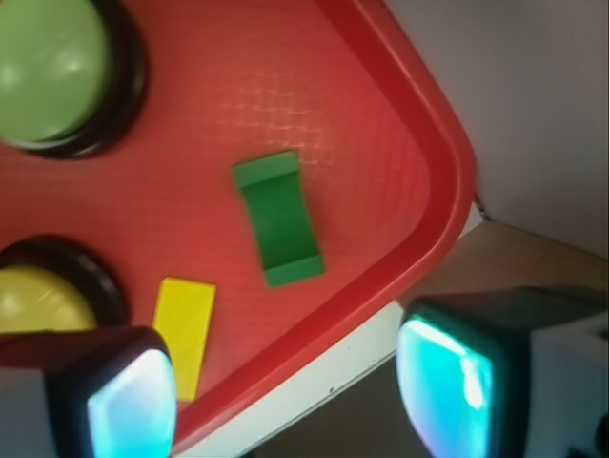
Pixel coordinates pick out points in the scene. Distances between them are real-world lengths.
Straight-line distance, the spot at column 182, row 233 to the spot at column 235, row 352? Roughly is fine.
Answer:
0.08 m
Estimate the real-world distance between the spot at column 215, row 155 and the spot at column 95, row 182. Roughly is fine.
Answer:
It's about 0.06 m.
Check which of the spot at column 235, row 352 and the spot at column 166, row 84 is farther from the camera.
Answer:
Probably the spot at column 235, row 352.
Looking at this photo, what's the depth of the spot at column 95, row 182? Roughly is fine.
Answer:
It's roughly 0.16 m from the lens.
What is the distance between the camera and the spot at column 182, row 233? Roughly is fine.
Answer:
Somewhere near 0.17 m.
